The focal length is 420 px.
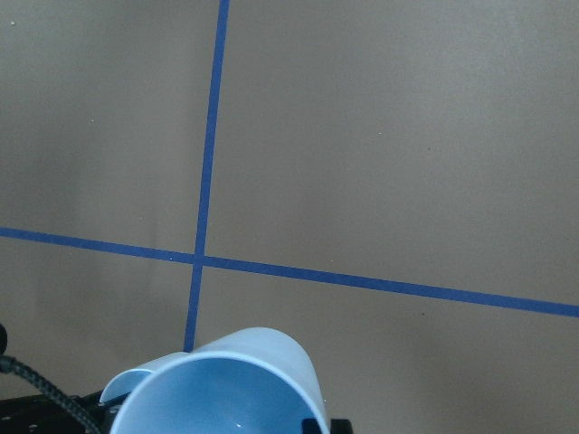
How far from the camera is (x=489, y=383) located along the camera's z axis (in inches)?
14.42

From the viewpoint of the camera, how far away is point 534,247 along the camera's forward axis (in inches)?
14.27

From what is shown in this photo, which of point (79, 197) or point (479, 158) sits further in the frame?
point (79, 197)

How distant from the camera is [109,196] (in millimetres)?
431

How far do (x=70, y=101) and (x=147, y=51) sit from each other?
3.90 inches

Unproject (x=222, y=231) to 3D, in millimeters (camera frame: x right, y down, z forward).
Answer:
(-65, 15, 410)

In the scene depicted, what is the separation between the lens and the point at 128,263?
0.426m

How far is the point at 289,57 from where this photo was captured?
0.402 m

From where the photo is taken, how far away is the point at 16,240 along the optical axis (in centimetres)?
44.8

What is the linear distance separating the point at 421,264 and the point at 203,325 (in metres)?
0.216

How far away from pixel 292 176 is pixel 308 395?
24.9 centimetres

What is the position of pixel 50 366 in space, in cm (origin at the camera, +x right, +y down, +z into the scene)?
(-25.0, 15.8, 43.9)

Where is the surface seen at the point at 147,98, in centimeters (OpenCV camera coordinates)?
(-14.4, -12.1, 42.6)

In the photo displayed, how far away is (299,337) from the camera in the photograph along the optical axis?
0.395 metres

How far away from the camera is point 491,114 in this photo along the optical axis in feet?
1.215

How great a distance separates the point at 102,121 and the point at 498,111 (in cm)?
38.4

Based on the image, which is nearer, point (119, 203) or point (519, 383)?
point (519, 383)

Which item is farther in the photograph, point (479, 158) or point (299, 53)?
point (299, 53)

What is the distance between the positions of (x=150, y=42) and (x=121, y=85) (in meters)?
0.053

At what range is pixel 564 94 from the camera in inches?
14.19

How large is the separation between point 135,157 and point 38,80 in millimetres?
142
